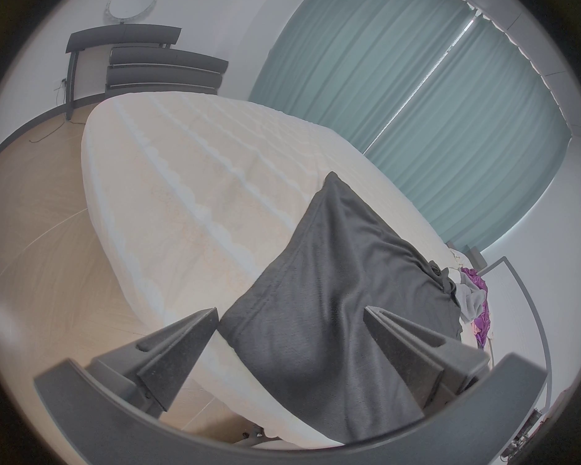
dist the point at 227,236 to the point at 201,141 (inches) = 7
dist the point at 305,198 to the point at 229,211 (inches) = 5
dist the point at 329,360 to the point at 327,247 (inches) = 5
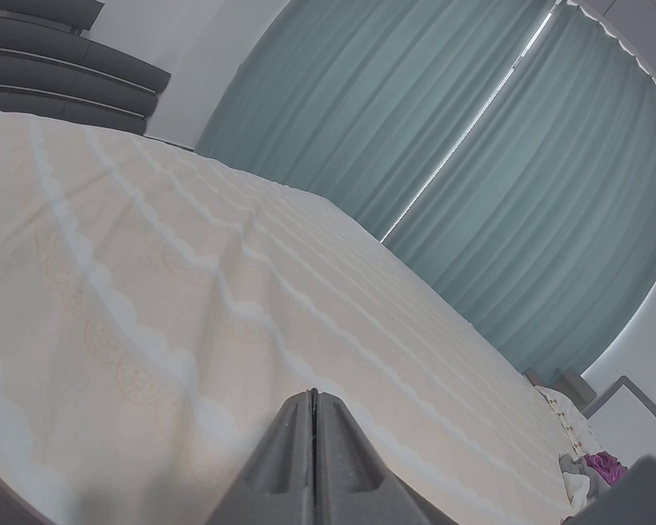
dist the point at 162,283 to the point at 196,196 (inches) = 7
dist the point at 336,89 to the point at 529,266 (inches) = 62
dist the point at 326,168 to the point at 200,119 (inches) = 45
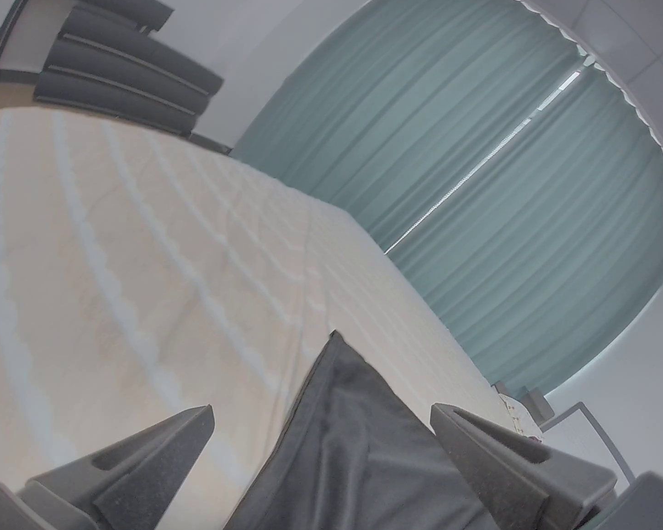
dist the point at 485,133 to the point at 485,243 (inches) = 29
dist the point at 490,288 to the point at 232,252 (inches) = 65
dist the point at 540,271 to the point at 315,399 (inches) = 71
